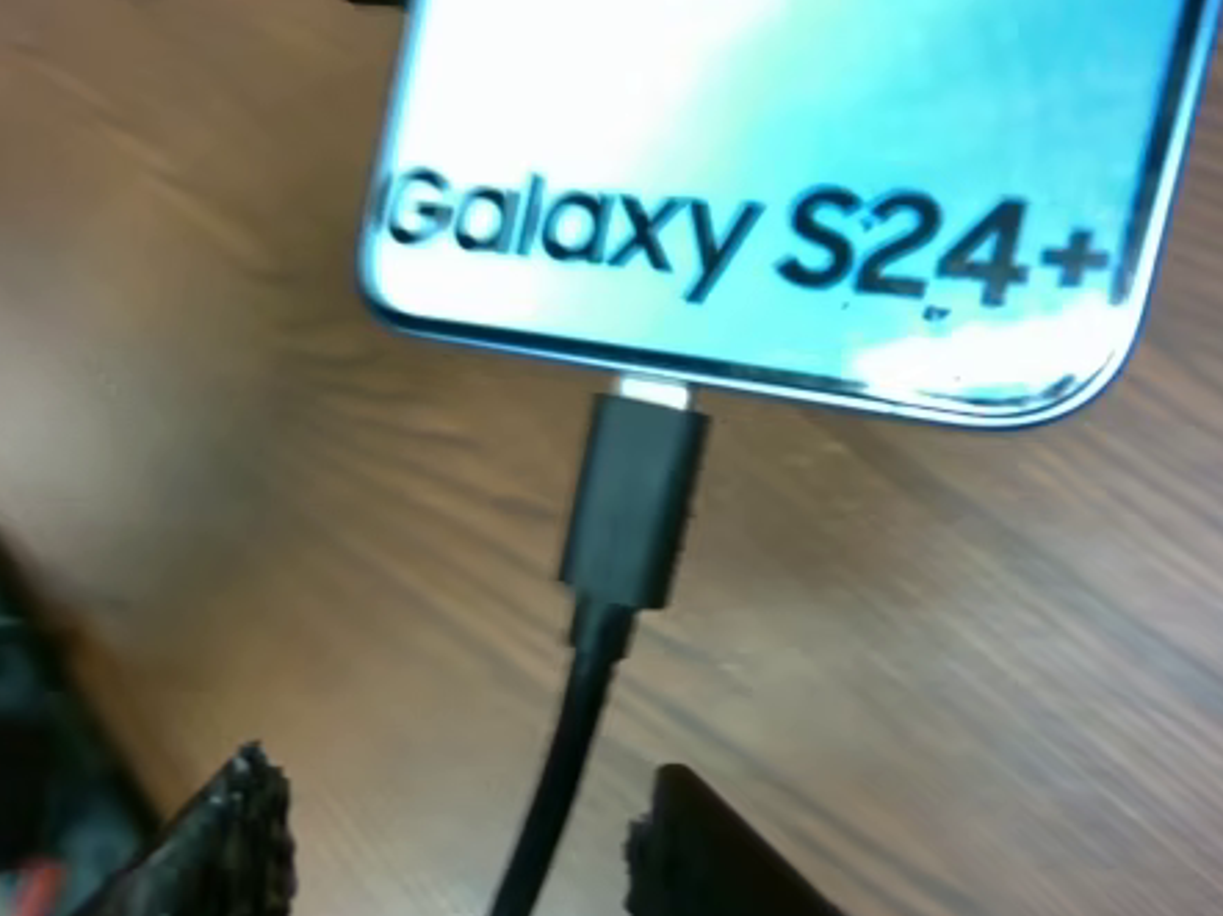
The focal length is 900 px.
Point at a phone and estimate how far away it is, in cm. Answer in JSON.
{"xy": [778, 189], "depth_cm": 7.8}
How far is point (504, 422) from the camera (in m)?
0.352
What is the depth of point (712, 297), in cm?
8.0
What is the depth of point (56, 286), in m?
0.485
